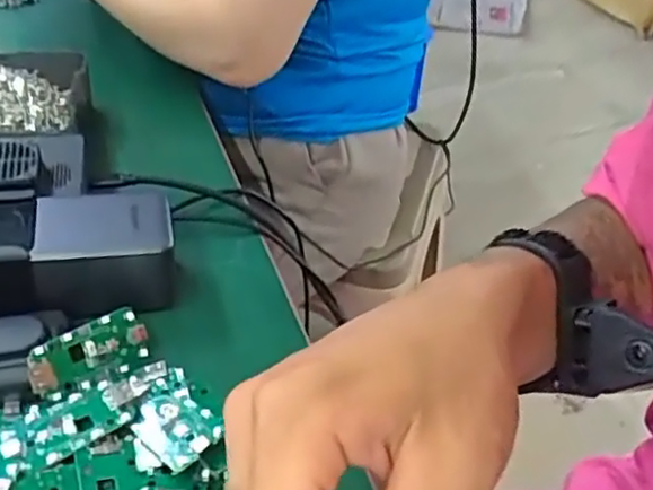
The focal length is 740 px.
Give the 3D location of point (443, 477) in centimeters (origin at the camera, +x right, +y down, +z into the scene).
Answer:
(3.1, 6.1, 19.7)

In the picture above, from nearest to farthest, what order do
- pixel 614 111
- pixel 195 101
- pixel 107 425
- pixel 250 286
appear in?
pixel 107 425
pixel 250 286
pixel 195 101
pixel 614 111

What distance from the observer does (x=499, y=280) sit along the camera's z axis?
0.266 m

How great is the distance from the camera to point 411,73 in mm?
763

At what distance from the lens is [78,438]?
0.349 m

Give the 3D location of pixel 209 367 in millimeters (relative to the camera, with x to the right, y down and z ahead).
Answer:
(-63, 66, 398)

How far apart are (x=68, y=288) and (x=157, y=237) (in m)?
0.058

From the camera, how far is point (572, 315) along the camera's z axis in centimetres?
31.1

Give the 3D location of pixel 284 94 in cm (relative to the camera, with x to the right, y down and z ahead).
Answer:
(-3.9, -14.1, 69.3)

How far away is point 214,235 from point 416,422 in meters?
0.303

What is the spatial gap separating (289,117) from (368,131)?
87 mm

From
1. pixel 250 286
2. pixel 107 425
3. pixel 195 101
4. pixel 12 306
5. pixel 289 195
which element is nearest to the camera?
pixel 107 425

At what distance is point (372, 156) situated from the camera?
754 mm

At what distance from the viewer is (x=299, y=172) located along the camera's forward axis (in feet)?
2.355

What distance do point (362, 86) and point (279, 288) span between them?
1.061ft

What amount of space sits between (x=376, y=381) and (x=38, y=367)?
228mm

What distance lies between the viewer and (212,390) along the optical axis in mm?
384

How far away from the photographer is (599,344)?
0.290 m

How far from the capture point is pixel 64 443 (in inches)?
13.67

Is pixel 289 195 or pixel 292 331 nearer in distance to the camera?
pixel 292 331

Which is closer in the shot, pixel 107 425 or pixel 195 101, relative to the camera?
pixel 107 425

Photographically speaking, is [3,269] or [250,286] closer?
[3,269]

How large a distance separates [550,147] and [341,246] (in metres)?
1.283
